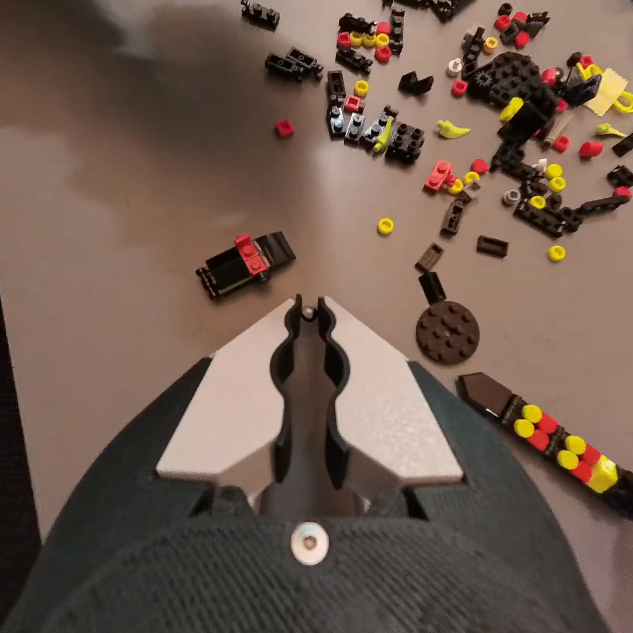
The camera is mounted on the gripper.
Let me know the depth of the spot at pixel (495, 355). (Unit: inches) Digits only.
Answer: 6.4
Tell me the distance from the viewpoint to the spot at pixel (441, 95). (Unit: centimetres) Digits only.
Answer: 19.2
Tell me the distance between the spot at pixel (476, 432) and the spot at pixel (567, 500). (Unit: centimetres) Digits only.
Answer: 12.9
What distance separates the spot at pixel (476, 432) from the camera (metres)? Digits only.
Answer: 0.072
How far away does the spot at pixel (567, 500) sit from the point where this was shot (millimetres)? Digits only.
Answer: 149
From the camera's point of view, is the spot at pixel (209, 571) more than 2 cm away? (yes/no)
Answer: Yes.
